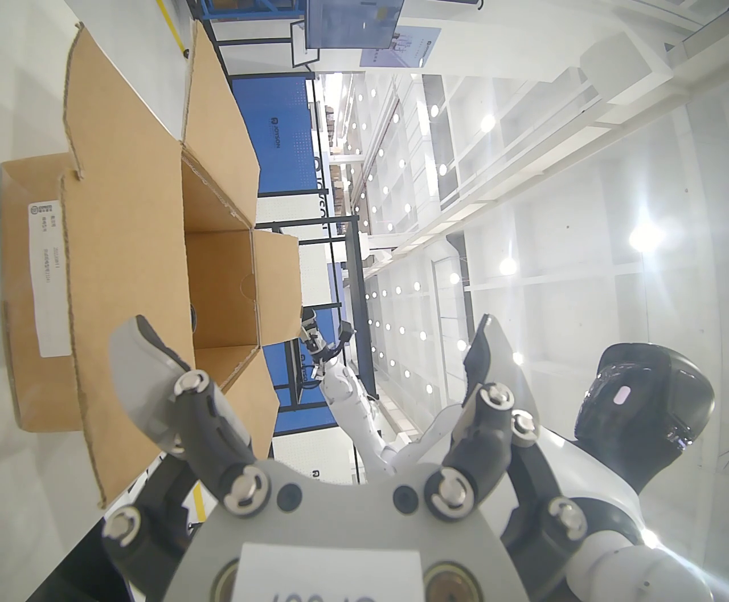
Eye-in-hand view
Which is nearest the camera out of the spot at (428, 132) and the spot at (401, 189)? the spot at (428, 132)
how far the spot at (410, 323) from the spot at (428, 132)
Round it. 3.9 m
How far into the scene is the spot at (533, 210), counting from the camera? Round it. 4.2 m
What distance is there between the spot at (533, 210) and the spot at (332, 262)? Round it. 3.4 m
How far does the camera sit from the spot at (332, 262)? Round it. 3.3 m
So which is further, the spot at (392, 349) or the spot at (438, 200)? the spot at (392, 349)
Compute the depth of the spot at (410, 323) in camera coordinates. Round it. 6.4 m
